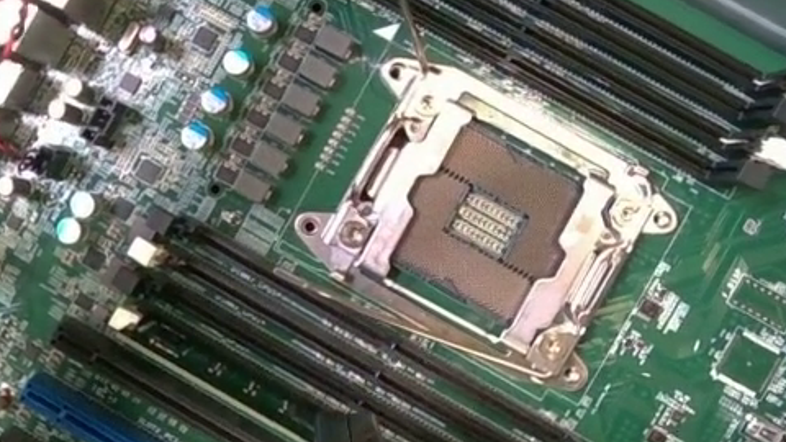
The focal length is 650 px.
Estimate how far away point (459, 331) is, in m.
0.202
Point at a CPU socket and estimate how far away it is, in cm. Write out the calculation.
Location: (480, 198)
Edges: (365, 160), (603, 293)
Apparent size = sqrt((603 - 365)^2 + (293 - 160)^2) = 273 px
Actual size ≈ 8.4 cm
Distance from the camera = focal length * actual size / apparent size = 650 * 8.4 / 273 = 20.0 cm
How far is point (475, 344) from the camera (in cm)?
20.1
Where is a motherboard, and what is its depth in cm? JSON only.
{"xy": [537, 246], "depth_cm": 20.0}
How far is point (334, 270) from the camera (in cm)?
20.2
